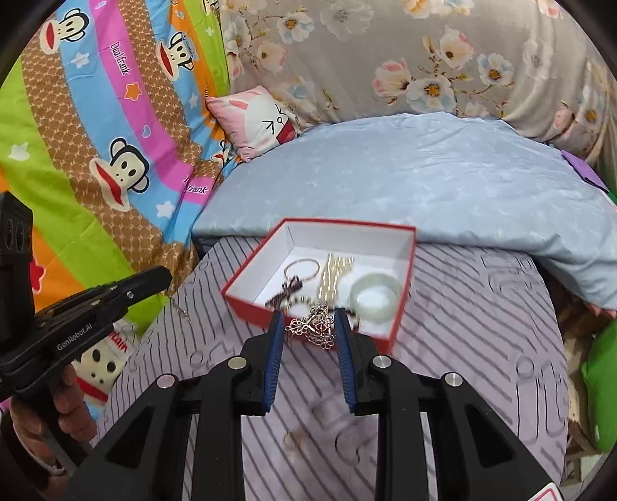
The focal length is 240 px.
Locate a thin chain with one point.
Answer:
[180,308]

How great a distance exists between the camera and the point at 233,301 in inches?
12.24

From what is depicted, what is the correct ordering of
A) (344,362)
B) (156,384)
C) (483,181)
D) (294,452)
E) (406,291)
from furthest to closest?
(483,181)
(406,291)
(294,452)
(344,362)
(156,384)

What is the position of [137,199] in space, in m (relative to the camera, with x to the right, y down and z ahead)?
(-0.474, -0.165, 0.520)

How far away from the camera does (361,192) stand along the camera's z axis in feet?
1.616

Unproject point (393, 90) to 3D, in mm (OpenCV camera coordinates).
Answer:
(364, -736, 806)

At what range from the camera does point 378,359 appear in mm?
78

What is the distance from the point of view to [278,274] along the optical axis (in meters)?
0.414

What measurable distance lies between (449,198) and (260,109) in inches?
34.74

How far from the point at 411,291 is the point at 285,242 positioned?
0.236 m

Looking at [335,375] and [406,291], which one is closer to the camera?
[335,375]

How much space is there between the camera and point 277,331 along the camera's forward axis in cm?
10.4

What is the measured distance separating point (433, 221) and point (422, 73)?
817 mm

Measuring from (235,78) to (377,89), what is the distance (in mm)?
664

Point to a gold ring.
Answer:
(291,439)

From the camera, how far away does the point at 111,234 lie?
40.4cm

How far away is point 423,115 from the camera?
813 mm

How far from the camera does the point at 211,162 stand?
30.38 inches

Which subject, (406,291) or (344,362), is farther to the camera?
(406,291)
